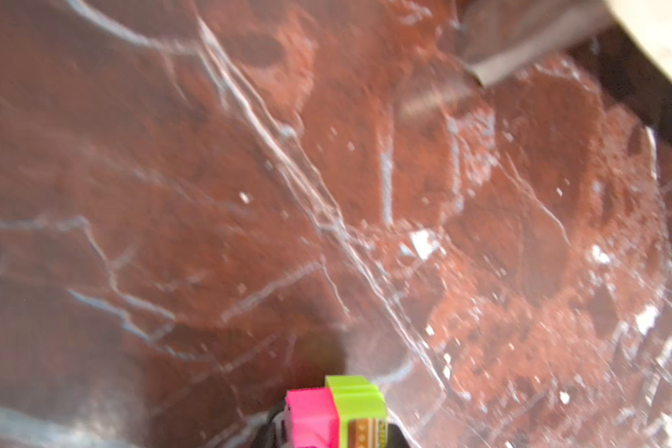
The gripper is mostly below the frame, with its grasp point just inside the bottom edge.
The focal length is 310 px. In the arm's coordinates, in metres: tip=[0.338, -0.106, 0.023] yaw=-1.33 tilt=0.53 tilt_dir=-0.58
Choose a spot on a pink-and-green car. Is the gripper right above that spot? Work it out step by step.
Pink-and-green car: pixel (330, 426)
Where the gripper would land: (334, 446)
Offset right in the picture ≈ -0.005 m
Offset up in the picture ≈ 0.013 m
Picture right, in the arm's axes = (cos(yaw), sin(yaw)) = (cos(-1.33), sin(-1.33)) = (0.238, -0.971)
Picture up, in the arm's axes = (-sin(yaw), cos(yaw)) = (0.971, 0.238)
Move = offset right × picture right + offset up × picture up = -0.005 × (0.238, -0.971) + 0.013 × (0.971, 0.238) = (0.011, 0.008) m
New position = tip + move = (0.338, -0.106) + (0.011, 0.008) = (0.349, -0.098) m
Length of the move = √(0.011² + 0.008²) = 0.014 m
Lined up (within 0.02 m)? 0.014 < 0.02, so yes
